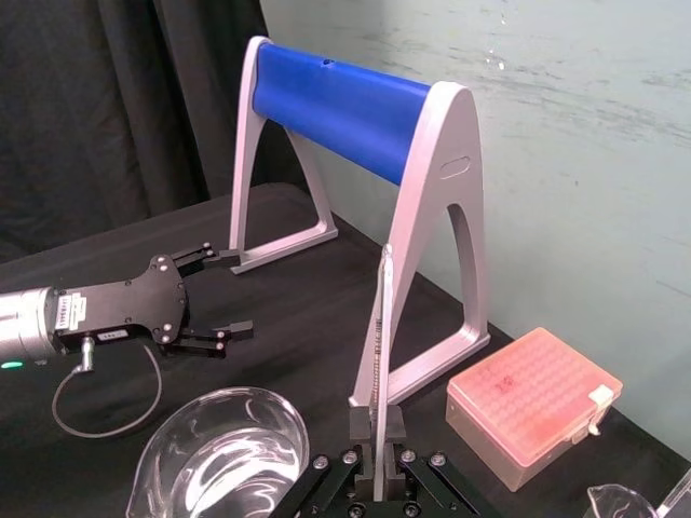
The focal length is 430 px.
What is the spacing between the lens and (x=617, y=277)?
60.7 centimetres

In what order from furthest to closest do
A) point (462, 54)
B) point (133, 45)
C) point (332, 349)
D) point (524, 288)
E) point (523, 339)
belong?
1. point (133, 45)
2. point (524, 288)
3. point (462, 54)
4. point (332, 349)
5. point (523, 339)

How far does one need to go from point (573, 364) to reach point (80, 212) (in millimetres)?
1194

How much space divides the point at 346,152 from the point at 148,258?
39.1cm

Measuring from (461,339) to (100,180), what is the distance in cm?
99.2

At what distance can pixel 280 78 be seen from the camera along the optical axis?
417 mm

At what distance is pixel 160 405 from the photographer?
404 mm

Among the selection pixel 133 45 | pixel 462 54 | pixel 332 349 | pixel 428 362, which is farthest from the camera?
pixel 133 45

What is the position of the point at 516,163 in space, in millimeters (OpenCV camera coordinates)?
(268, -165, 680)

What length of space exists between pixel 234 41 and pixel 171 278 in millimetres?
701

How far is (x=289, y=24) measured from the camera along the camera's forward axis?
1.10 meters

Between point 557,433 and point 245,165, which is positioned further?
point 245,165

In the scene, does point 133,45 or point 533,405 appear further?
point 133,45

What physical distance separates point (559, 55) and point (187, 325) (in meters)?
0.57

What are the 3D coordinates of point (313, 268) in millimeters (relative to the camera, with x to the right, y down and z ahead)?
(-48, 3, 573)

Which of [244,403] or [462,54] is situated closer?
[244,403]

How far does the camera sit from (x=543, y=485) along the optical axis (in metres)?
0.33

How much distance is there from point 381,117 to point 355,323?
9.72 inches

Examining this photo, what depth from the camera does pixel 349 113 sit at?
338 millimetres

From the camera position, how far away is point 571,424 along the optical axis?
31.5cm

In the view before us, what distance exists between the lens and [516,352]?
370 mm

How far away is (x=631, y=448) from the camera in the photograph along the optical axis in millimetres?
351

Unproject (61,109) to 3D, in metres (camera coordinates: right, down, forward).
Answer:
(-0.667, -0.362, 0.973)
